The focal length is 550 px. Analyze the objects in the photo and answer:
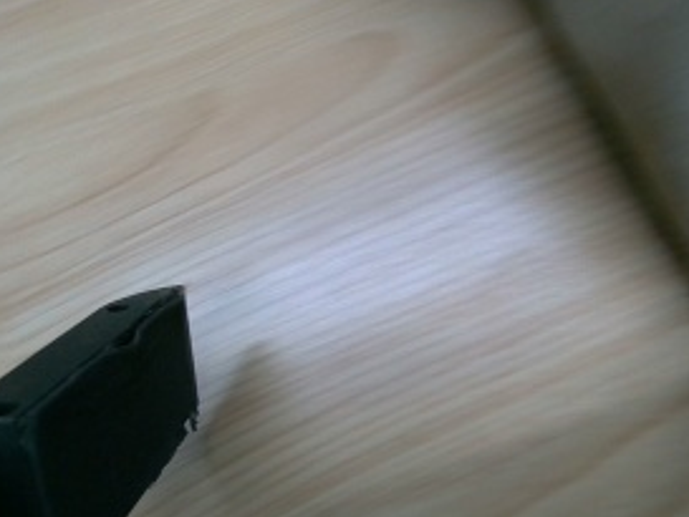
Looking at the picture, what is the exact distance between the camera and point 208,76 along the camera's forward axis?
13.0cm

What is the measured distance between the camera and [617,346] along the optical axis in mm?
95

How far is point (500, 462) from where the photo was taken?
9.2cm

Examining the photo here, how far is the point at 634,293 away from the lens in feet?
0.319

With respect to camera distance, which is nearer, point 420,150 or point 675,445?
point 675,445

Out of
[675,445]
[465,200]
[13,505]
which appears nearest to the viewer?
[13,505]

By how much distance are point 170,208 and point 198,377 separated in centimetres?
3.7

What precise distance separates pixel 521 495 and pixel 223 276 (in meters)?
0.070

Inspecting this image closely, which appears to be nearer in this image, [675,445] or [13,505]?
[13,505]

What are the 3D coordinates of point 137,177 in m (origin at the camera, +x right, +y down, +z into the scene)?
(-0.044, -0.017, 0.124)

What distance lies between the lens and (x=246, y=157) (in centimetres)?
12.1

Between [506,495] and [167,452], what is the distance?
55 mm

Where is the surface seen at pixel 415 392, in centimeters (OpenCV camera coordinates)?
(1.3, 2.4, 9.9)

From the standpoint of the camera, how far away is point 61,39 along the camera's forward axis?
0.465 feet

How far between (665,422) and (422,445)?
43 millimetres

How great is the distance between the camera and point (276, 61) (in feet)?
0.422

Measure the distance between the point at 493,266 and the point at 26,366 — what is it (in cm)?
7.6

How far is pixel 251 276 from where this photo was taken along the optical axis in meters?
0.112

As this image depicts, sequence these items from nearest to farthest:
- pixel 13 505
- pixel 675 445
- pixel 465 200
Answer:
pixel 13 505 → pixel 675 445 → pixel 465 200

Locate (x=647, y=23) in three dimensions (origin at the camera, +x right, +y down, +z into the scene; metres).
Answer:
(0.064, -0.050, 0.111)

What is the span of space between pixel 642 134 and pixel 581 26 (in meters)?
0.029

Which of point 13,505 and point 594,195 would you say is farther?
point 594,195

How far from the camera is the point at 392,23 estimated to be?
0.127 meters
